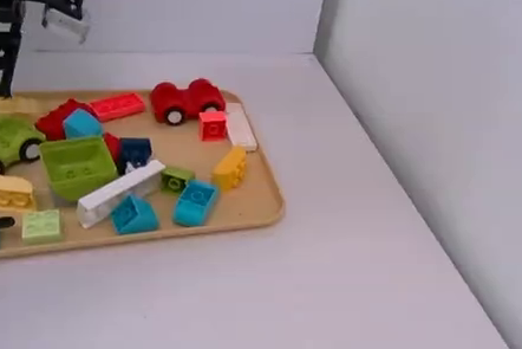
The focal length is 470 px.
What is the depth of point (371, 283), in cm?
50.6
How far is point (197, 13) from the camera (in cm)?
71.7
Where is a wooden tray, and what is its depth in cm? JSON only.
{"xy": [250, 206], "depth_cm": 54.4}
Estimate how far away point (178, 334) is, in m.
0.418
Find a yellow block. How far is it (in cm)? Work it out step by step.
Location: (227, 176)
Edges: (217, 185), (246, 155)
Span in the image = sqrt((246 - 217)^2 + (185 - 155)^2) = 42 px
Actual span ≈ 5.1 cm
Depth = focal length * actual span / span in the image = 470 * 5.1 / 42 = 57.1 cm
